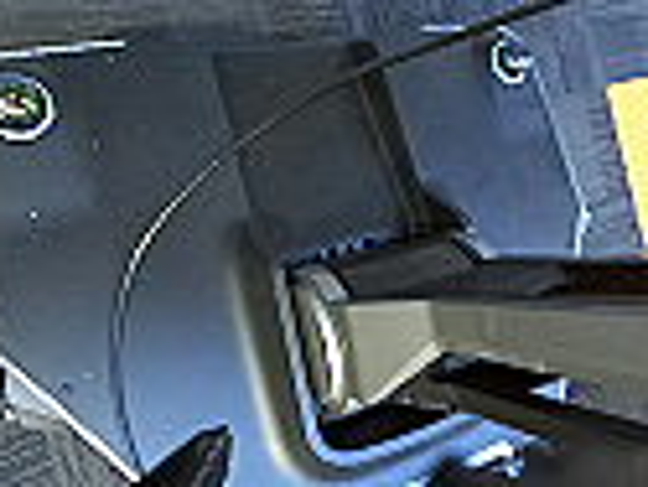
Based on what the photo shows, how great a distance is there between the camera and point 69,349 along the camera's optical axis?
348 millimetres

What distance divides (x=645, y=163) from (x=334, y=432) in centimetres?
105.7

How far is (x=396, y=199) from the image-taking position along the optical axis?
1.729ft

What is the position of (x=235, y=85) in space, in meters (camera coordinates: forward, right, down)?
(0.497, -0.095, -0.169)

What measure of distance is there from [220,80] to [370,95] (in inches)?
6.76

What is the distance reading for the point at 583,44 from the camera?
42.66 inches

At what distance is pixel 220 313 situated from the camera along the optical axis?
395 millimetres

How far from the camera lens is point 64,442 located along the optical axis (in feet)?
1.94

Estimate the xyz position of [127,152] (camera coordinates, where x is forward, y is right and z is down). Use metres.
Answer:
(0.396, -0.172, -0.079)

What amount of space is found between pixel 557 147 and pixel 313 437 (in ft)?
1.54

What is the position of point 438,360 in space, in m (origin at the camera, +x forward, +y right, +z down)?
(0.293, 0.071, 0.073)

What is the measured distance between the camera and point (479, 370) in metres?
0.29

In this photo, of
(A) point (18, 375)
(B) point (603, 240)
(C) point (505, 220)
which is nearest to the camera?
(A) point (18, 375)

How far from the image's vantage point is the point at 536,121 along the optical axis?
601mm

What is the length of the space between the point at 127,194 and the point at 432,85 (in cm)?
36.1

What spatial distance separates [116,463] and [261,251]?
20.4 cm

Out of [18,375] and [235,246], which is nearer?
[18,375]

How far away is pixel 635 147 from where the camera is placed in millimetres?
1124

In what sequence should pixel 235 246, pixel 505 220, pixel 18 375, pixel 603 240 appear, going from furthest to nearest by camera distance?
1. pixel 603 240
2. pixel 505 220
3. pixel 235 246
4. pixel 18 375

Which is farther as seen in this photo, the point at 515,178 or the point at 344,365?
the point at 515,178

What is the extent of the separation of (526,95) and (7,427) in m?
0.78

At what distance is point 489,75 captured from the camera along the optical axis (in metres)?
0.58

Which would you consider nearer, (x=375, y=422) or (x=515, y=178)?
(x=375, y=422)
